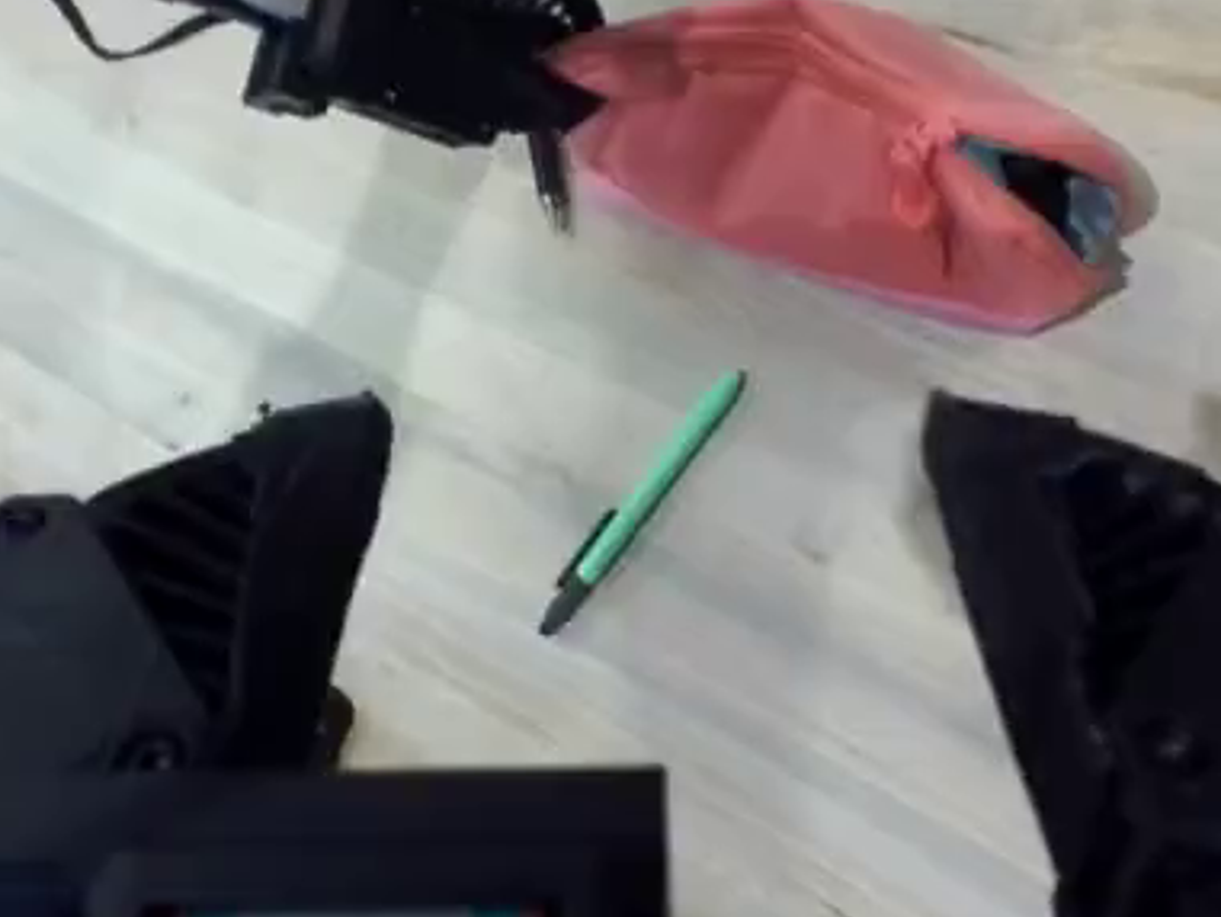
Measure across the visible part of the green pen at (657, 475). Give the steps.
Physical size ≈ 14.3 cm
Opposite edges: (543, 630), (734, 372)
Size in the image = √((734 − 543)² + (630 − 372)²) = 321 px
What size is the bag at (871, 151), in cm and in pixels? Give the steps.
Physical size ≈ 20.8 cm
Opposite edges: (559, 47), (1121, 235)
Size in the image = √((1121 − 559)² + (235 − 47)²) = 593 px
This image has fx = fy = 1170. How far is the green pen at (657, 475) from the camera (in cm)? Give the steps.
Depth = focal length × physical size ÷ size in the image = 1170 × 14.3 ÷ 321 = 52.1 cm
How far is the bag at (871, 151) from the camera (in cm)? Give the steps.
Depth = focal length × physical size ÷ size in the image = 1170 × 20.8 ÷ 593 = 41.0 cm
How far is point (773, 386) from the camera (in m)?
0.480
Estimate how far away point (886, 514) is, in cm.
45.7
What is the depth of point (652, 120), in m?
0.439
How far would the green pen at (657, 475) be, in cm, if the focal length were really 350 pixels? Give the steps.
Depth = focal length × physical size ÷ size in the image = 350 × 14.3 ÷ 321 = 15.6 cm
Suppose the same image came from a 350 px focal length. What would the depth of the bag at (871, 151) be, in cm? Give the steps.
Depth = focal length × physical size ÷ size in the image = 350 × 20.8 ÷ 593 = 12.3 cm
